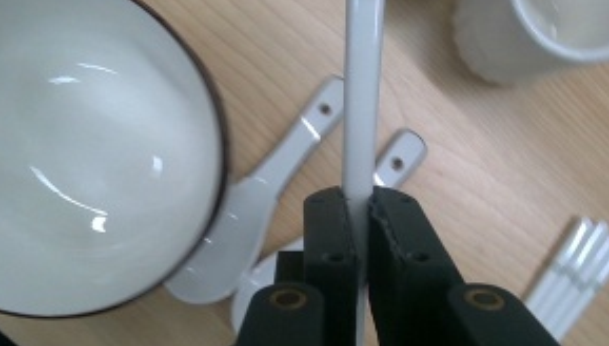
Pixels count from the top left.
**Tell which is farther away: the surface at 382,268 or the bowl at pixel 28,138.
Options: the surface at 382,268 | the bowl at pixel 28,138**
the bowl at pixel 28,138

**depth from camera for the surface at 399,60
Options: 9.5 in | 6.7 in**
9.5 in

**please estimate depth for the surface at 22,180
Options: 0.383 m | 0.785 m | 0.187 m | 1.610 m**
0.187 m

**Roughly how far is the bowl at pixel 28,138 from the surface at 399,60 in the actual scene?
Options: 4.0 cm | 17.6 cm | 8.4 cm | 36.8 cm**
17.6 cm

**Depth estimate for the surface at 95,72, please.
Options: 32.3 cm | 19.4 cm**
19.4 cm

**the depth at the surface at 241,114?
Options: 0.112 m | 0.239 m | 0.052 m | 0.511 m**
0.239 m

